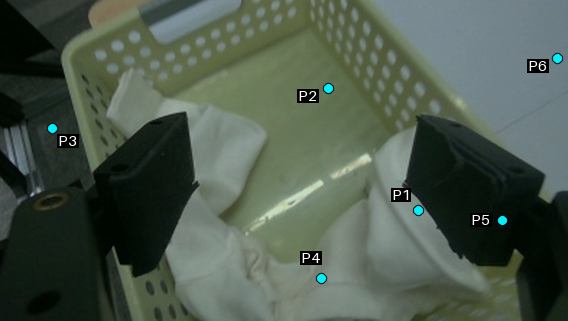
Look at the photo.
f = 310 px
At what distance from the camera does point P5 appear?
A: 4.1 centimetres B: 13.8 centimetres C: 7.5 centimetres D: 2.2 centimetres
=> C
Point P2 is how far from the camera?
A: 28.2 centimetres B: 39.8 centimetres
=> A
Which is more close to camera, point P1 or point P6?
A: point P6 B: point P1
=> B
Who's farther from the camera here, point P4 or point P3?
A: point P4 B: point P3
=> B
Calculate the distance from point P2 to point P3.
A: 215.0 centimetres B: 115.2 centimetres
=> B
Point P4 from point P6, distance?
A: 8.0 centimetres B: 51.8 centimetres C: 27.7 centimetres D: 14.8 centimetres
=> C
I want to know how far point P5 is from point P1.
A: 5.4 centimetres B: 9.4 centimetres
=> B
